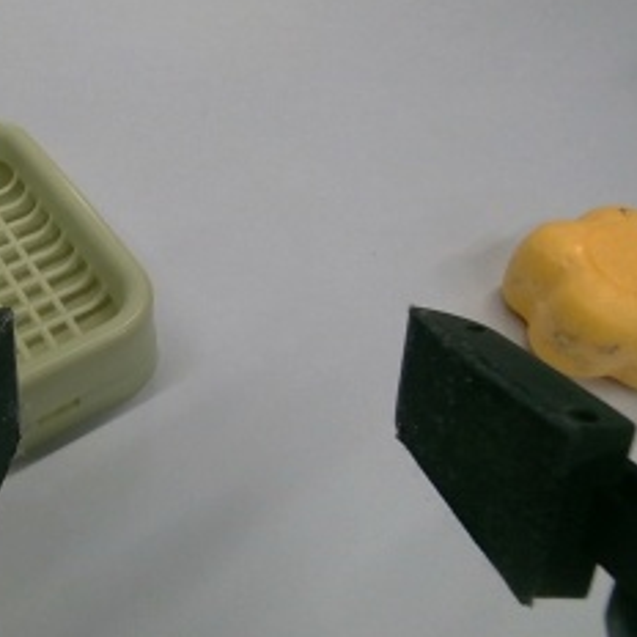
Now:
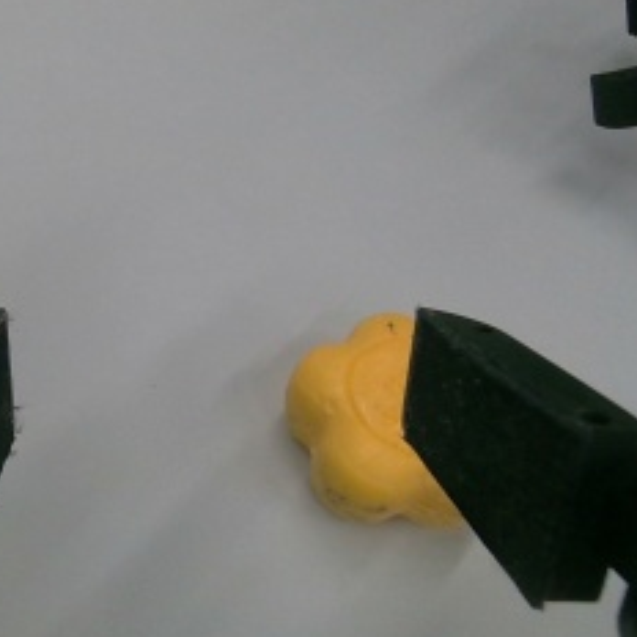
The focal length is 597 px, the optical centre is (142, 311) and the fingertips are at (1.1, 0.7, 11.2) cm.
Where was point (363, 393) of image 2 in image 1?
[601, 253]
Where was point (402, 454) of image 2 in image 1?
out of view
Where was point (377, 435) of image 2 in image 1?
[615, 283]
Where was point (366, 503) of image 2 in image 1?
[601, 341]
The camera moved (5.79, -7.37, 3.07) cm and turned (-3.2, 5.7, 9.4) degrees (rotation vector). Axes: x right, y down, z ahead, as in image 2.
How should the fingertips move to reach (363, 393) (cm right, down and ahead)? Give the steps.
Same point in image 1: (601, 253)
Lens distortion: small
With the camera's turn undone = (601, 253) rotated by (3.2, -5.7, -9.4) degrees = (500, 159)
Disparity in y = 159 − 393 = -234 px
Pixels from centre = 159 − 311 = -152 px
Depth = (focal length × move down − pixels from centre × move ahead) ÷ disparity = (597 × (-7.37) − (-152) × 3.07) ÷ (-234) = (-4399.89 − (-466.64)) ÷ (-234) = -3933.25 ÷ (-234) = 16.8 cm
Right of the camera = (x − centre x) × depth ÷ focal length = (363 − 142) × 16.8 ÷ 597 = 6.2 cm
Down from the camera = (y − centre y) × depth ÷ focal length = (393 − 311) × 16.8 ÷ 597 = 2.3 cm
Offset = (right, down, depth) − fingertips = (6.2, 2.3, 16.8) − (1.1, 0.7, 11.2) = (5.1, 1.6, 5.6) cm
Is that point where the fingertips would close? no
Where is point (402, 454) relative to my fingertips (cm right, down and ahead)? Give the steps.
Same point in image 1: out of view, so can't triangulate
Depth ≈ 15.8 cm
Right of the camera = (x − centre x) × depth ÷ focal length = (402 − 142) × 15.8 ÷ 597 = 6.9 cm
Down from the camera = (y − centre y) × depth ÷ focal length = (454 − 311) × 15.8 ÷ 597 = 3.8 cm
Offset = (right, down, depth) − fingertips = (6.9, 3.8, 15.8) − (1.1, 0.7, 11.2) = (5.8, 3.1, 4.6) cm
Is that point where the fingertips would close? no
